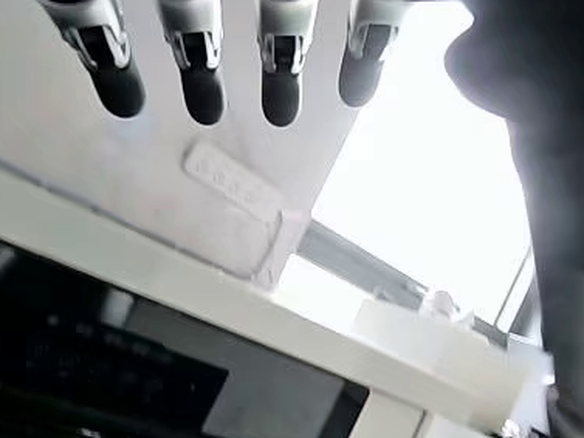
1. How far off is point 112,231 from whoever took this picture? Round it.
~14 in.
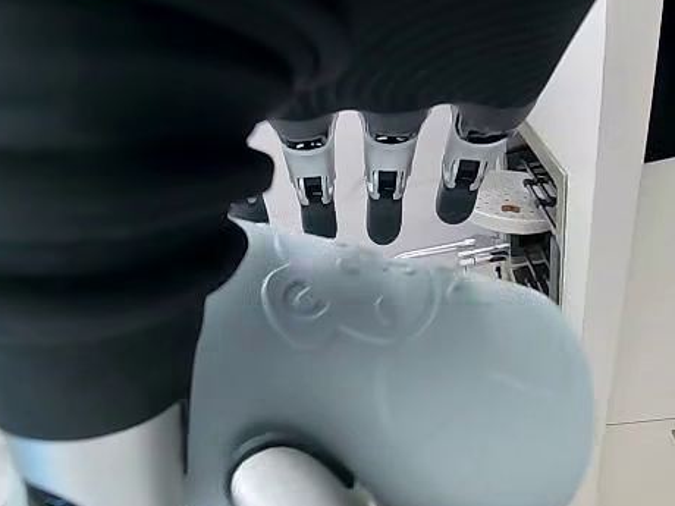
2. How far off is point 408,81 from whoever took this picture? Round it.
~3 in.
